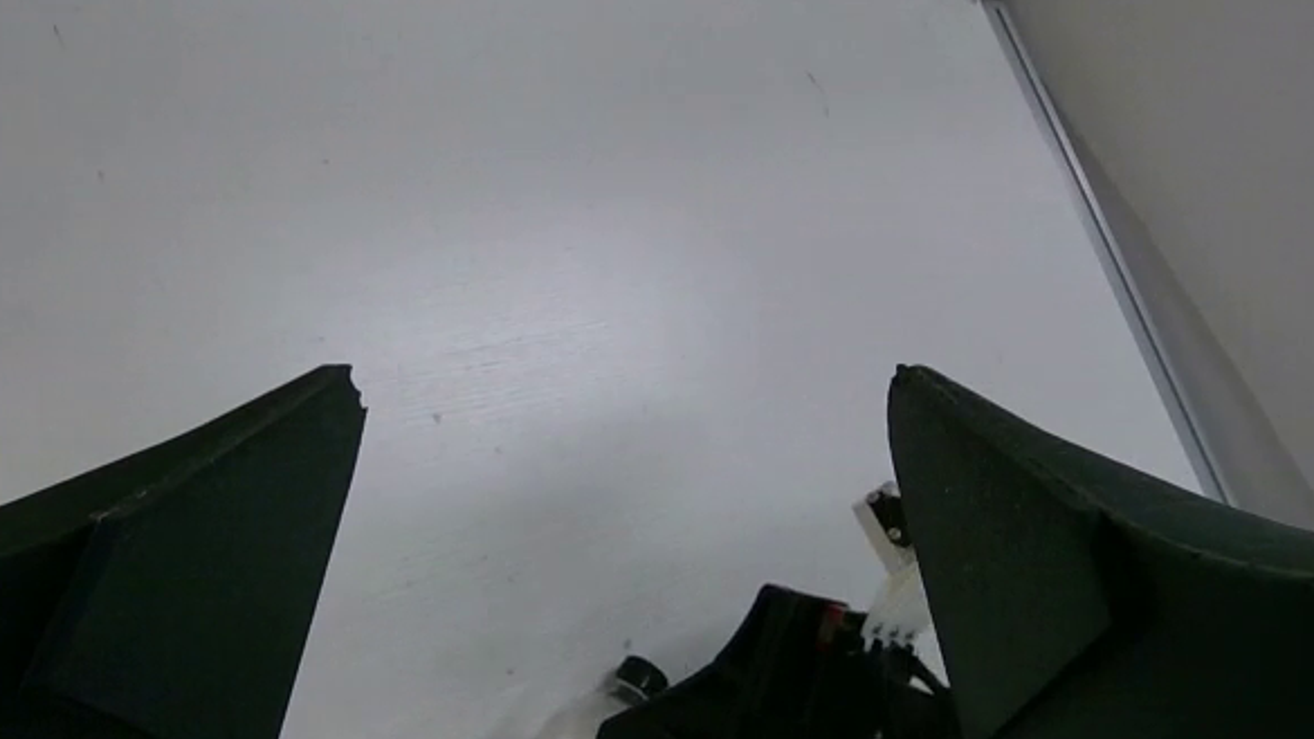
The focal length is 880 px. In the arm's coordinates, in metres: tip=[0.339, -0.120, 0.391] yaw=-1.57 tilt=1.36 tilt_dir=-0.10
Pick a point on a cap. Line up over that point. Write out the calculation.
Cap: at (636, 672)
Going straight down, the gripper lands at: (353, 600)
Gap right in the picture ≈ 0.153 m
Gap up in the picture ≈ -0.034 m
Picture right, in the arm's axes = (cos(yaw), sin(yaw)) = (cos(-1.57), sin(-1.57)) = (0.001, -1.000)
Picture up, in the arm's axes = (-sin(yaw), cos(yaw)) = (1.000, 0.001)
Move = gap right × picture right + gap up × picture up = 0.153 × (0.001, -1.000) + (-0.034) × (1.000, 0.001) = (-0.034, -0.153) m
Goal = tip + move = (0.339, -0.120) + (-0.034, -0.153) = (0.305, -0.273) m
Length of the move = √((-0.034)² + (-0.153)²) = 0.157 m
Lined up before moving (within 0.02 m)? 0.157 ≥ 0.02, so no
